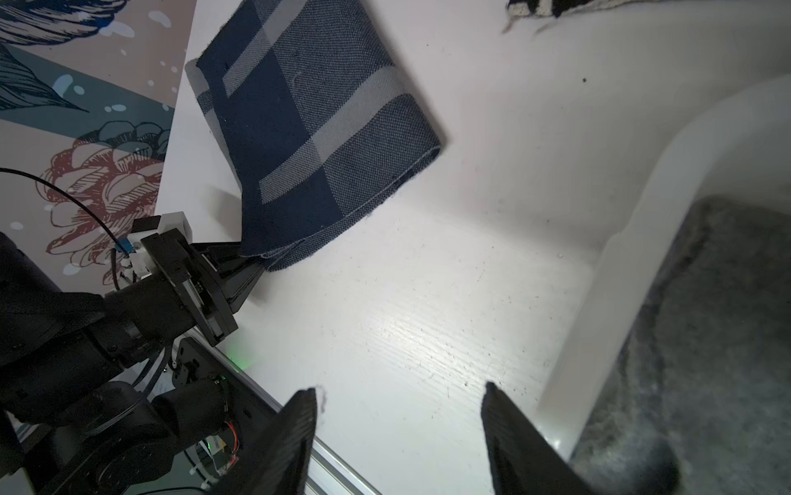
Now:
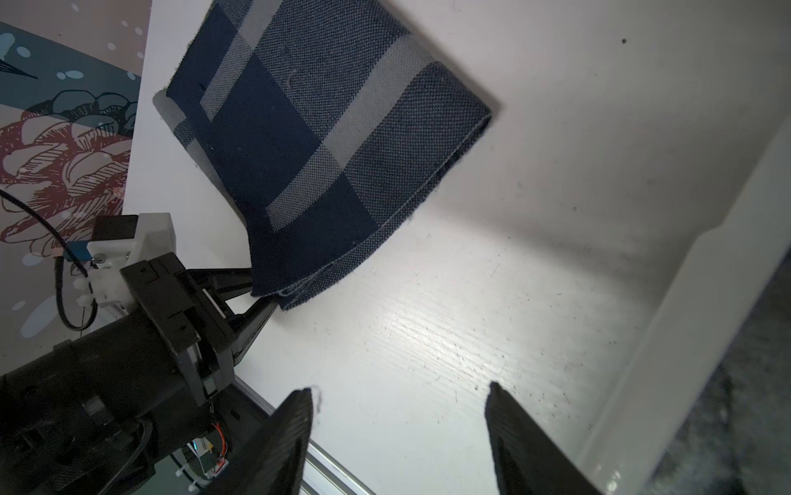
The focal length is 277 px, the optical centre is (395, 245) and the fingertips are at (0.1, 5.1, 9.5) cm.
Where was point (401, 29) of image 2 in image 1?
[385, 60]
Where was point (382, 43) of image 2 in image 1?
[368, 68]
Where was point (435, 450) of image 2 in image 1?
[430, 444]
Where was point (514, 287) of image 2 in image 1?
[497, 291]
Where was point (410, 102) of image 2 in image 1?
[381, 122]
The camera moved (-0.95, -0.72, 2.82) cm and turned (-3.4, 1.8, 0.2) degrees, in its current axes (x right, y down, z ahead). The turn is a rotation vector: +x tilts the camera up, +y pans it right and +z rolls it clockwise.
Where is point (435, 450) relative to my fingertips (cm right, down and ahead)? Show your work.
In image 1: (430, 444)
Lens distortion: small
With the camera's turn undone = (430, 444) rotated by (3.4, -1.8, -0.2) degrees = (421, 419)
Shift in y = 419 - 450 = -31 px
Pixels from centre = 419 - 245 = 174 px
Depth = (focal length · move down - pixels from centre · move ahead) / shift = (277 · (-0.72) - 174 · 2.82) / (-31) = (-199.44 - 490.68) / (-31) = -690.12 / (-31) = 22.3 cm
Right of the camera ≈ 3.2 cm
Down from the camera ≈ 15.4 cm
Offset = (right, down, depth) - fingertips = (3.2, 15.4, 22.3) - (0.1, 5.1, 9.5) = (3.1, 10.3, 12.8) cm
If I closed now, would that point be between the fingertips? no
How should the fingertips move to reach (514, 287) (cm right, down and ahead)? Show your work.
In image 1: (497, 291)
Lens distortion: small
With the camera's turn undone = (497, 291) rotated by (3.4, -1.8, -0.2) degrees = (487, 274)
Shift in x = 487 - 514 = -27 px
Pixels from centre = 487 - 395 = 92 px
Depth = (focal length · move right - pixels from centre · move ahead) / shift = (277 · (-0.95) - 92 · 2.82) / (-27) = (-263.15 - 259.44) / (-27) = -522.59 / (-27) = 19.4 cm
Right of the camera = (x - centre x) · depth / focal length = (514 - 395) · 19.4 / 277 = 8.3 cm
Down from the camera = (y - centre y) · depth / focal length = (287 - 245) · 19.4 / 277 = 2.9 cm
Offset = (right, down, depth) - fingertips = (8.3, 2.9, 19.4) - (0.1, 5.1, 9.5) = (8.2, -2.2, 9.9) cm
If I closed now, would that point be between the fingertips? no
